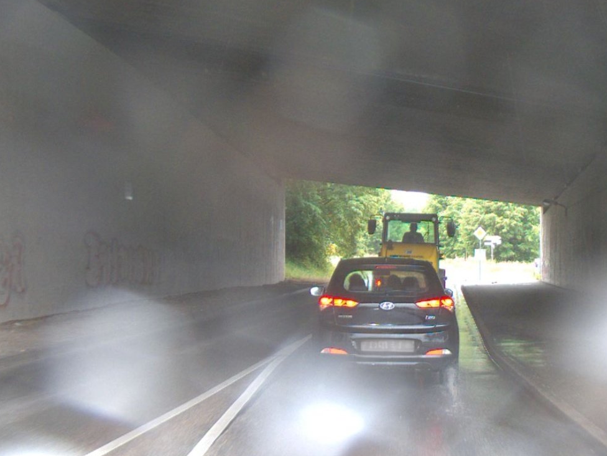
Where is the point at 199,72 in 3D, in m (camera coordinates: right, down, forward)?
(-3.00, -4.28, 29.62)

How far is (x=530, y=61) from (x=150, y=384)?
16.2 m

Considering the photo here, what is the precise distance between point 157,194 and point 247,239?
13115 mm

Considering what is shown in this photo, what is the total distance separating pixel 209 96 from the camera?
3257 centimetres

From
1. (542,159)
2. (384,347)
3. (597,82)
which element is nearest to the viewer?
(384,347)

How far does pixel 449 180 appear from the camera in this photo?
4970cm

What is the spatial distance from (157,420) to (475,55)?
17.7 meters

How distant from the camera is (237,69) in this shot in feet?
98.6

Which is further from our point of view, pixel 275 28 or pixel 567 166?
pixel 567 166

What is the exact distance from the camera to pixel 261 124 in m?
36.9

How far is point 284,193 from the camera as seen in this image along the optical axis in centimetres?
5140

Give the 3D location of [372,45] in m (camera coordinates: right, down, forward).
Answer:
(1.70, -4.26, 24.67)

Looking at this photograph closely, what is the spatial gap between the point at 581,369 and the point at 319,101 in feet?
69.8

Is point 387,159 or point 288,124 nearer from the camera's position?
point 288,124

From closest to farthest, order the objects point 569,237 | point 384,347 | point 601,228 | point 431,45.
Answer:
point 384,347
point 431,45
point 601,228
point 569,237

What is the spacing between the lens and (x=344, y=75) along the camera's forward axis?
30295 mm

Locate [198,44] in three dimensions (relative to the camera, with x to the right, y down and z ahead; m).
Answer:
(-2.80, -4.69, 27.48)

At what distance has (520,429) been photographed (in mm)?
8671

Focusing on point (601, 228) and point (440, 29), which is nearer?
point (440, 29)

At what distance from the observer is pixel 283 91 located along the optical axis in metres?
31.2

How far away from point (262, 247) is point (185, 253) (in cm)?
1312

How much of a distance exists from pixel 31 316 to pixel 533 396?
41.6 ft

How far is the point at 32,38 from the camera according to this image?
67.8 ft
